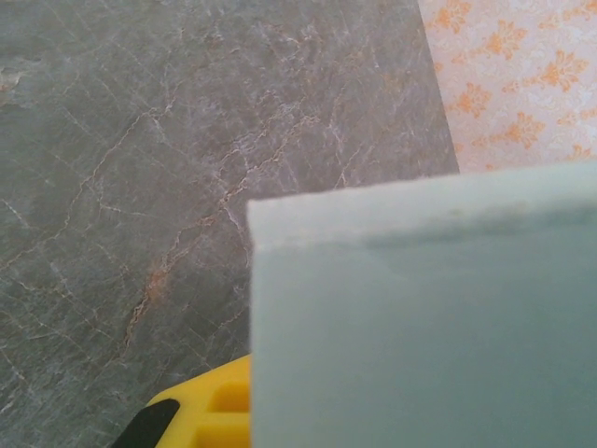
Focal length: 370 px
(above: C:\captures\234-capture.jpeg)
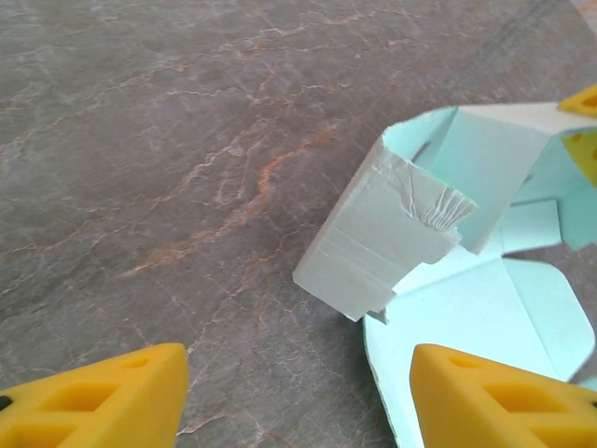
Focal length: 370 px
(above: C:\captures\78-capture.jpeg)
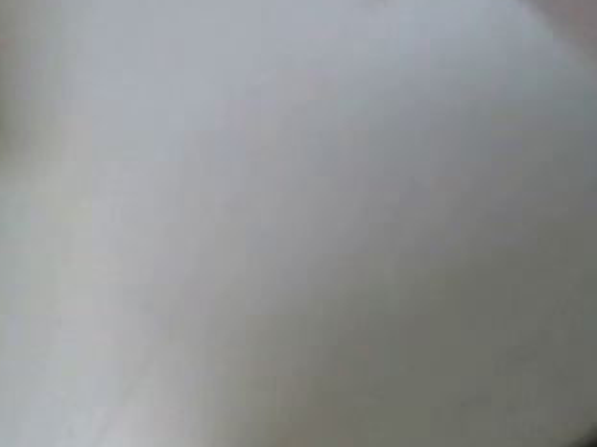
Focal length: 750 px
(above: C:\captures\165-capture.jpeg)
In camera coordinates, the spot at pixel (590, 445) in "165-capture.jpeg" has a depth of 9.3 centimeters.
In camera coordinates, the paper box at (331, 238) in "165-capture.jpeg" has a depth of 8.4 centimeters.
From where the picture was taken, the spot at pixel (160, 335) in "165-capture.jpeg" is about 10.9 centimeters away.
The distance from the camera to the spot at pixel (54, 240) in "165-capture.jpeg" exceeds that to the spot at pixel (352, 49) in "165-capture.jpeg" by 4.8 centimeters.
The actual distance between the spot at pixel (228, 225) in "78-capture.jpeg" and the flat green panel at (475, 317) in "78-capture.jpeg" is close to 18.3 centimeters.
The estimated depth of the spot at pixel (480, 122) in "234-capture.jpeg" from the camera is 59.3 centimeters.
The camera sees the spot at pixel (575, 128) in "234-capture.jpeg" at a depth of 52.9 centimeters.
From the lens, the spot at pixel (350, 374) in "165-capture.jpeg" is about 8.4 centimeters away.
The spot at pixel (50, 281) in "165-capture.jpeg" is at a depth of 13.0 centimeters.
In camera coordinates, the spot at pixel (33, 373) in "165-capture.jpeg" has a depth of 13.8 centimeters.
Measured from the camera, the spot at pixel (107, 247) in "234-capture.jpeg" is 16.6 centimeters away.
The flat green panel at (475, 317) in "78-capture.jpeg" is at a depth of 25.7 centimeters.
